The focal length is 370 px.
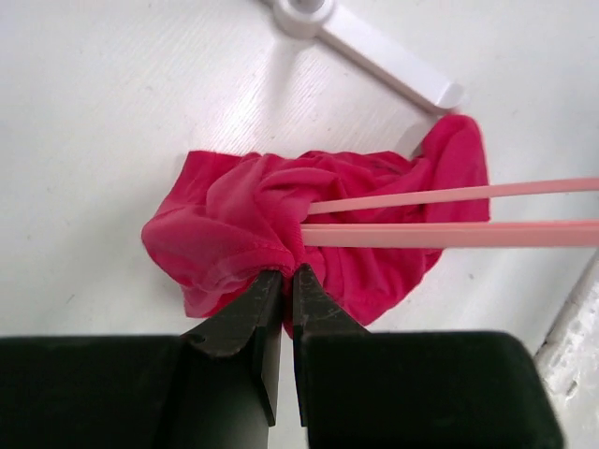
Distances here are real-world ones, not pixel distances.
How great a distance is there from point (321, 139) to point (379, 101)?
7.4cm

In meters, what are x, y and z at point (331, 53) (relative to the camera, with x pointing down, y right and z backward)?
(-0.178, 0.030, -0.367)

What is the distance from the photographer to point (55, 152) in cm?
32.5

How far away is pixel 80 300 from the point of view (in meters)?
0.33

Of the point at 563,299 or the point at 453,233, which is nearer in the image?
the point at 453,233

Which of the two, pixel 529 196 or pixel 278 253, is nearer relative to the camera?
pixel 278 253

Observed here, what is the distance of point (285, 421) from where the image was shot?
1.169ft

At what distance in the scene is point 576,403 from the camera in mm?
407

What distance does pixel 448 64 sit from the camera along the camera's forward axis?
38.8cm

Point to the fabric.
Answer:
(243, 215)

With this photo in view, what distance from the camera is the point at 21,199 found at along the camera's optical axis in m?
0.32

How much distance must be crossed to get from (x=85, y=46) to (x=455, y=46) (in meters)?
0.37

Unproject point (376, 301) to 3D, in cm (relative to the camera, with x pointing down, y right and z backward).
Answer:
(6.4, 6.6, -32.5)

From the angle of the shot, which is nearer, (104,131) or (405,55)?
(104,131)

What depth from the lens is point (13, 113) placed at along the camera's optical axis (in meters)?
0.32

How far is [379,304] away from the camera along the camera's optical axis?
12.87 inches

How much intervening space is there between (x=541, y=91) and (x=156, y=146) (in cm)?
41.7

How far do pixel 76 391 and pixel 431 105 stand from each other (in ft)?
1.30
